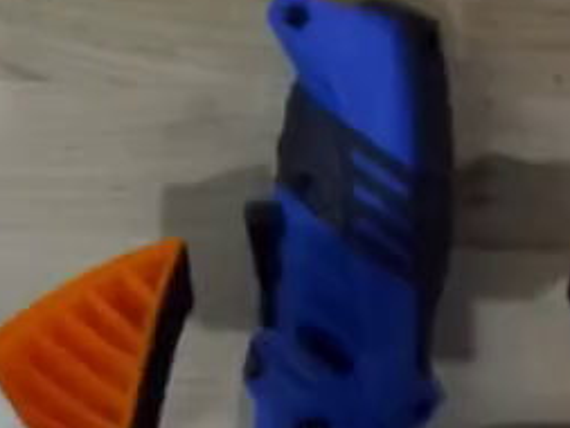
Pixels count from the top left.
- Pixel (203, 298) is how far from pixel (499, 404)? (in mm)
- 100 mm
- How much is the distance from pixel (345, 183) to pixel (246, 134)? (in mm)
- 48 mm
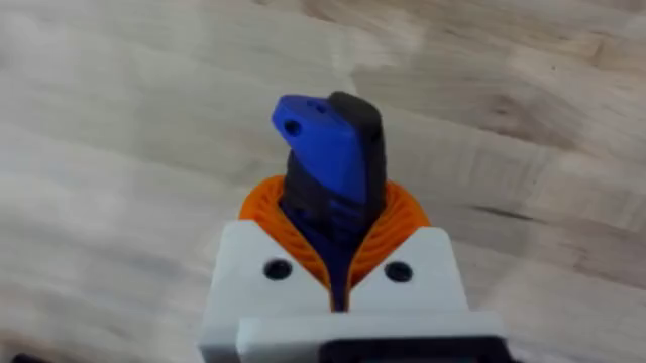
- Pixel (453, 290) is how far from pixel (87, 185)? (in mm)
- 321 mm
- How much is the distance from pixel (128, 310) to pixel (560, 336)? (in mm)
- 400 mm
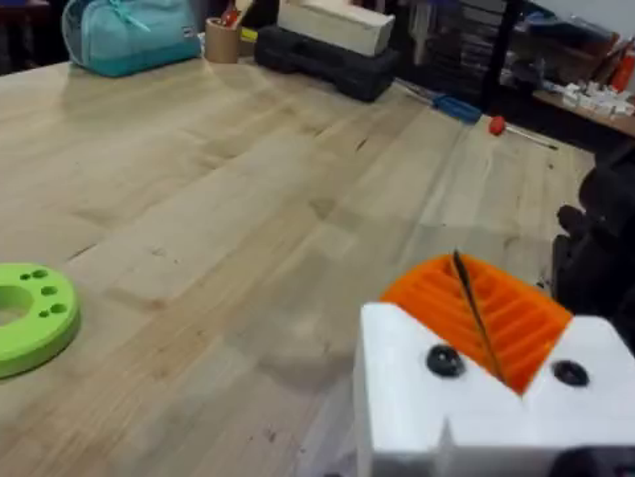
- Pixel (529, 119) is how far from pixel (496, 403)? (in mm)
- 1799 mm
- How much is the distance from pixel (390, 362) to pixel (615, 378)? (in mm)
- 52 mm
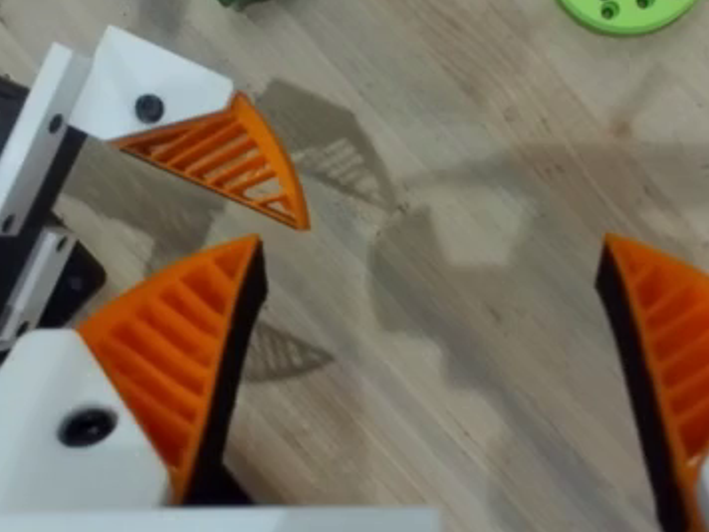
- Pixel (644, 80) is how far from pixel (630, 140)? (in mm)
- 34 mm
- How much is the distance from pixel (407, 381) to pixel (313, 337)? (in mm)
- 64 mm
